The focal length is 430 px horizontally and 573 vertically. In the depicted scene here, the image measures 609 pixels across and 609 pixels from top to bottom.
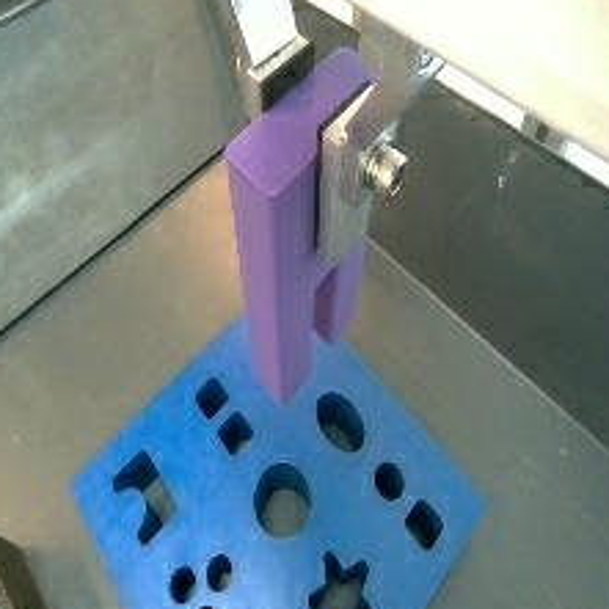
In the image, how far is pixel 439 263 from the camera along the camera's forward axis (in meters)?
0.45

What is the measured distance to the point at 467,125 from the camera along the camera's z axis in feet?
1.26

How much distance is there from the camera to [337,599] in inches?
12.73

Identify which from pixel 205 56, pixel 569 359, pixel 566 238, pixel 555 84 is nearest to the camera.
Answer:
pixel 555 84

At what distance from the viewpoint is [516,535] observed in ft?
1.19

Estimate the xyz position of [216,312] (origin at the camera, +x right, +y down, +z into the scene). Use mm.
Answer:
(-95, 7, 459)

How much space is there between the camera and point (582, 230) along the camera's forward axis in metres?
0.35

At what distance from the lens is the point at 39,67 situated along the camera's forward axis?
1.473 ft

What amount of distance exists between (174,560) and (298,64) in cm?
27.7

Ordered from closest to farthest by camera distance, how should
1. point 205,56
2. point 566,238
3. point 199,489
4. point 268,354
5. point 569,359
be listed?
point 268,354, point 199,489, point 566,238, point 569,359, point 205,56

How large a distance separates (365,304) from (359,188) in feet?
1.14

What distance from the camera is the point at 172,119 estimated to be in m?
0.53

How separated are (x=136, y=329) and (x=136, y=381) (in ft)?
0.15

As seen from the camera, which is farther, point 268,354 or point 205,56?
point 205,56

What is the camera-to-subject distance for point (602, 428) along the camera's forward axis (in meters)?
0.39

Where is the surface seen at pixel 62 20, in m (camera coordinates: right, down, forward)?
(-0.269, -0.237, 0.459)

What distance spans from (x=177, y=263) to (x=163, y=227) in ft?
0.16

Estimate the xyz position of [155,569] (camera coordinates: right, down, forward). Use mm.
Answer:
(-107, 142, 303)

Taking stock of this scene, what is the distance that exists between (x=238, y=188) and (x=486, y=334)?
0.38 meters

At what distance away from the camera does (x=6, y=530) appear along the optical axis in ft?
1.18

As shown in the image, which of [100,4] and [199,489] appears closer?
[199,489]

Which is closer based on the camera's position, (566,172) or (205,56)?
(566,172)

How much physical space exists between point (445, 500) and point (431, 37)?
0.996 ft
